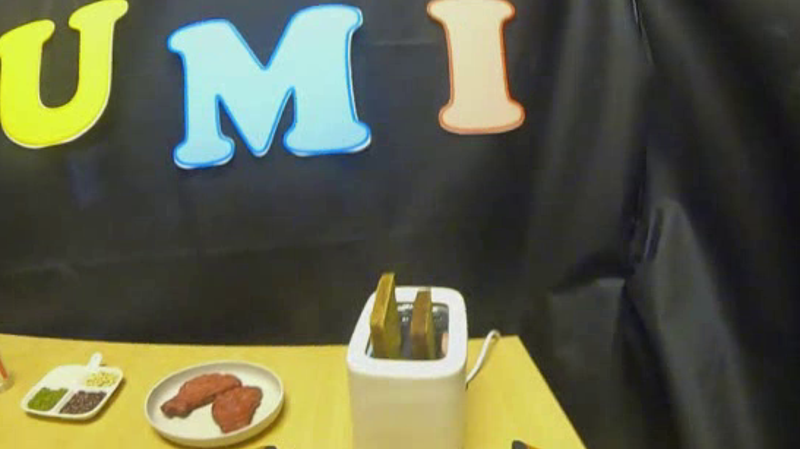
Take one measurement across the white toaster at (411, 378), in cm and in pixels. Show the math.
Physical span ≈ 11.5 cm
Edges: (348, 378), (465, 378)
Span in the image = 465 - 348 = 117 px
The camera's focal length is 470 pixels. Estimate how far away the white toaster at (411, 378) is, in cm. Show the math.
Depth = focal length · physical span / span in the image = 470 · 11.5 / 117 = 46.2 cm
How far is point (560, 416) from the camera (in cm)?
54.3
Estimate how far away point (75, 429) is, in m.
0.529
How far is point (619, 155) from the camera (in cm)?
82.8
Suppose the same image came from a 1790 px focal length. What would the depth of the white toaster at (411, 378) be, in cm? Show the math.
Depth = focal length · physical span / span in the image = 1790 · 11.5 / 117 = 175.9 cm
